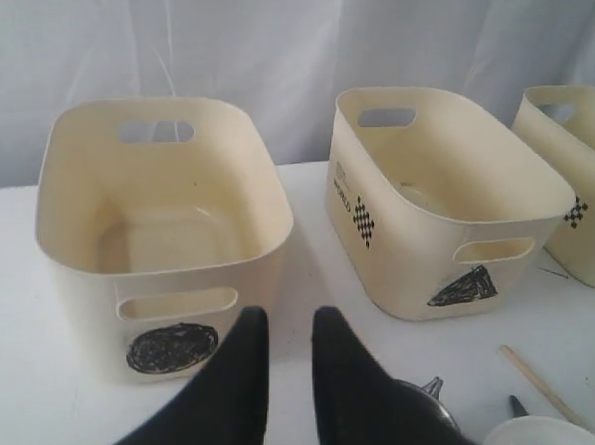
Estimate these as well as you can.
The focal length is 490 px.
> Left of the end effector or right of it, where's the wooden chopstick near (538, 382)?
right
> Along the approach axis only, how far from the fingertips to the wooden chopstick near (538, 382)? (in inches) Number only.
10.2
